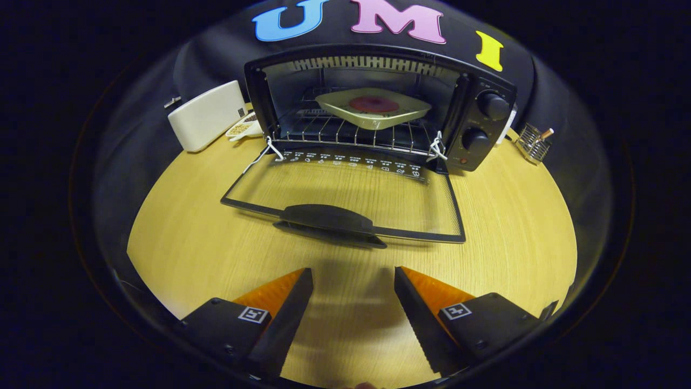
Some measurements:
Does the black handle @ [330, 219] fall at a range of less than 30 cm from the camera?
yes
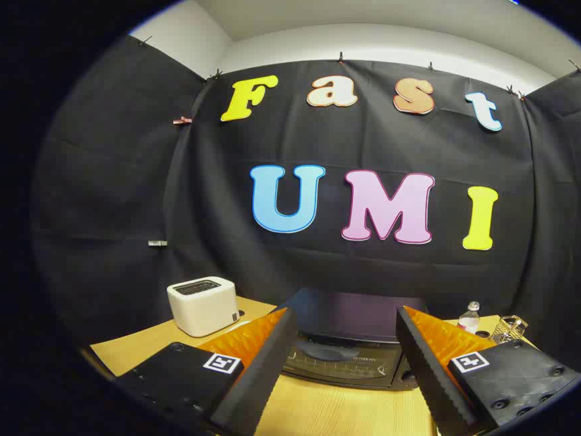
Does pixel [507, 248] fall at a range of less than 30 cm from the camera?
no
